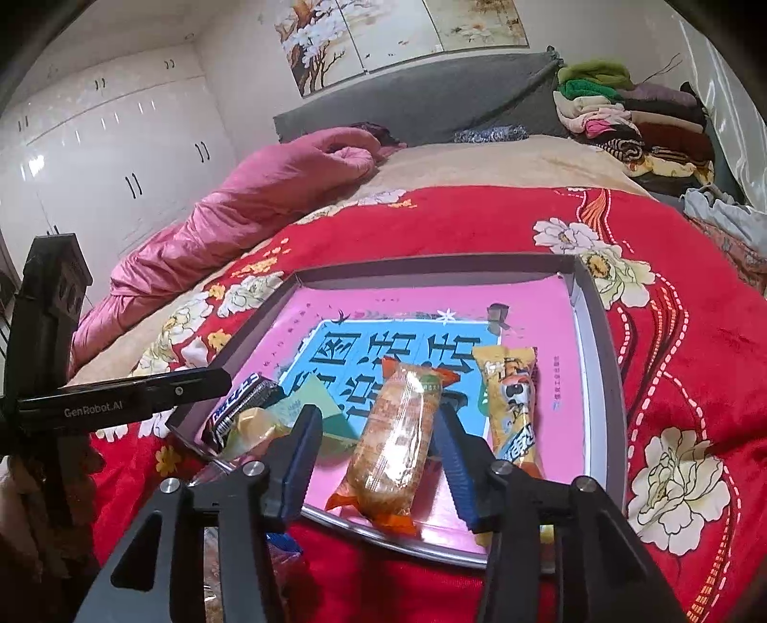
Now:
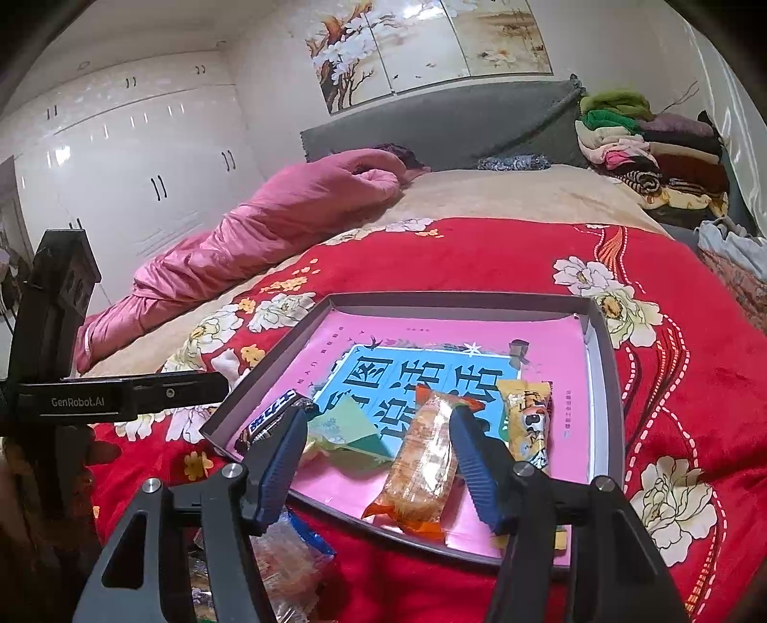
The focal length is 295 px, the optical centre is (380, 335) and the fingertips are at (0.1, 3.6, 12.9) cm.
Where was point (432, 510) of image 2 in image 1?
[401, 501]
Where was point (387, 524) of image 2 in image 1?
[355, 517]
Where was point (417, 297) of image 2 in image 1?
[387, 266]
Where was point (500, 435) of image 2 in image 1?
[479, 412]
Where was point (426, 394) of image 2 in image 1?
[392, 366]
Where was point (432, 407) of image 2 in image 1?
[398, 380]
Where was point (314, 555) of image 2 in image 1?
[274, 554]
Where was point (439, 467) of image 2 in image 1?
[407, 449]
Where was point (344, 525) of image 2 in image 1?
[310, 519]
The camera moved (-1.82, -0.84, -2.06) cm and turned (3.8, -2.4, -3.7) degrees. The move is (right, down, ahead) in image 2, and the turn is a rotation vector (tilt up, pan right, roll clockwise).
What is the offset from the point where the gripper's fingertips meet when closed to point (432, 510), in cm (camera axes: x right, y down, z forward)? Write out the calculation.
Same point in image 1: (401, 501)
Lens distortion: too large to triangulate
Depth by eye ~ 13.3 cm
Right of the camera ~ 2.7 cm
Down from the camera ~ 9.2 cm
From the fingertips = (right, down, depth) - fingertips = (2.7, 9.2, 13.3) - (0.1, 3.6, 12.9) = (2.6, 5.6, 0.4) cm
Between the fingers? no
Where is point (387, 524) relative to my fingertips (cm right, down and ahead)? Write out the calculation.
Same point in image 1: (355, 517)
Lens distortion: too large to triangulate
Depth by eye ~ 13.7 cm
Right of the camera ~ 0.4 cm
Down from the camera ~ 10.4 cm
From the fingertips = (right, down, depth) - fingertips = (0.4, 10.4, 13.7) - (0.1, 3.6, 12.9) = (0.3, 6.8, 0.8) cm
Between the fingers? no
